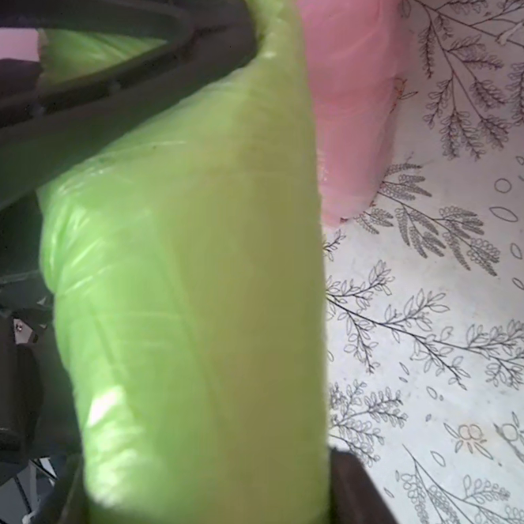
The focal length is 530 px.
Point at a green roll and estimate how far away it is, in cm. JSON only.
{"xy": [189, 365], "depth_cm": 8.2}
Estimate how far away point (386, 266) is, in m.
0.250
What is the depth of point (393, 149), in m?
0.260
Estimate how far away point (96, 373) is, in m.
0.086
